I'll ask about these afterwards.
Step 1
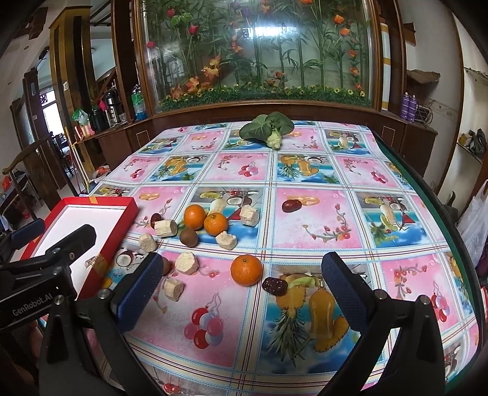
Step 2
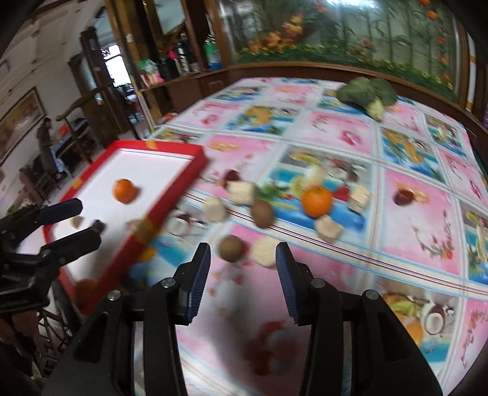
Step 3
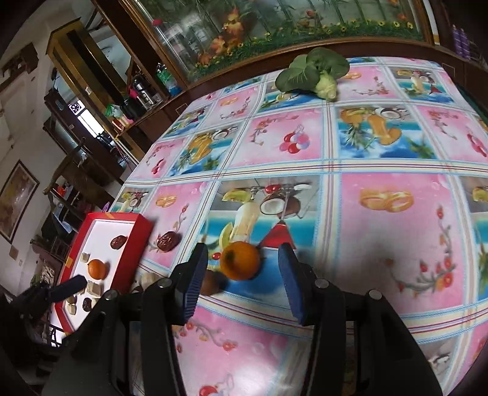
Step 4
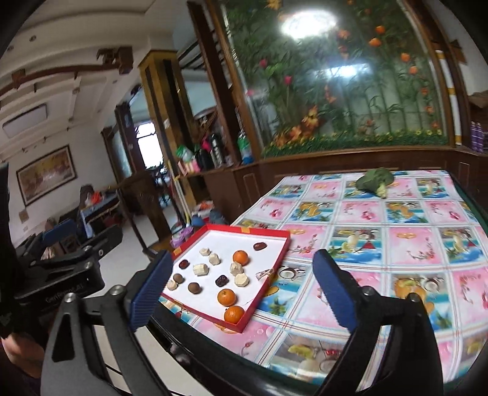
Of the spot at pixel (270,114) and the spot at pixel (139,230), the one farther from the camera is the spot at pixel (139,230).
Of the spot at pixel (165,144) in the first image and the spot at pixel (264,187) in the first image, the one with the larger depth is the spot at pixel (165,144) in the first image.
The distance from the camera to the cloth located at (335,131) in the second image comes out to 10.7 inches.
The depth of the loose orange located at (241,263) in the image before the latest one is 5.3 inches.
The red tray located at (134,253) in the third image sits 8.5 inches from the camera.
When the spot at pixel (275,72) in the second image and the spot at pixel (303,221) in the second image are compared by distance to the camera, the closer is the spot at pixel (303,221) in the second image.
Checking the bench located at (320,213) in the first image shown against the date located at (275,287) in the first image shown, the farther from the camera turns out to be the bench.
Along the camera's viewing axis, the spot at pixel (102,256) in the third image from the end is 7.1 inches out.
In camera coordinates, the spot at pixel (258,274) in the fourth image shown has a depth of 12.9 inches.
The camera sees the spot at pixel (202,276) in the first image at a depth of 8.0 inches.
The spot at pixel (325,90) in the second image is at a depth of 15.5 inches.
